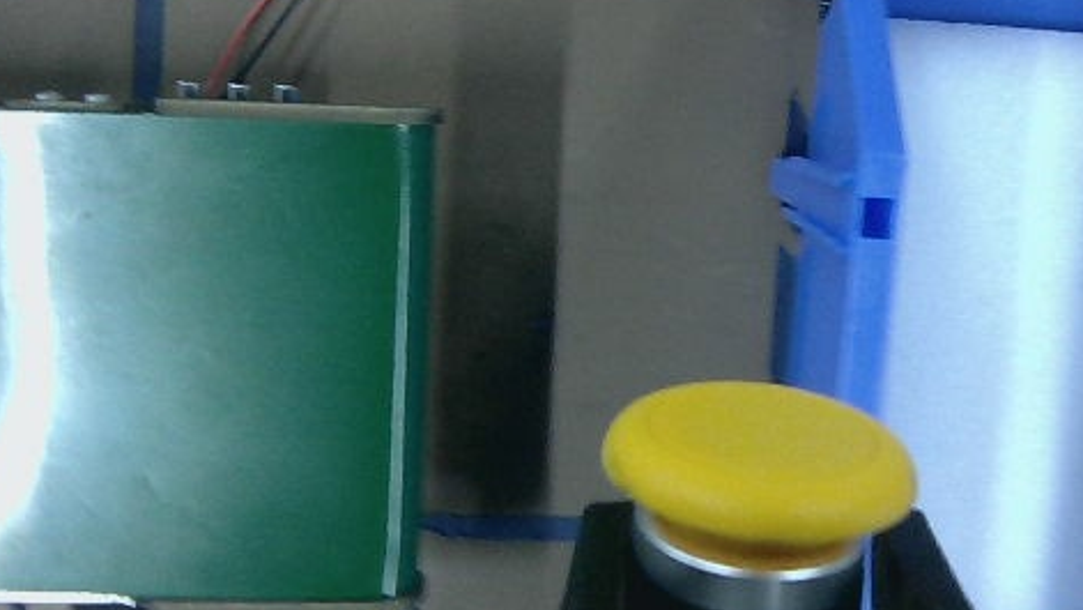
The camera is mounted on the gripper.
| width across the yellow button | 4.1 centimeters |
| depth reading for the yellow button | 13.8 centimeters |
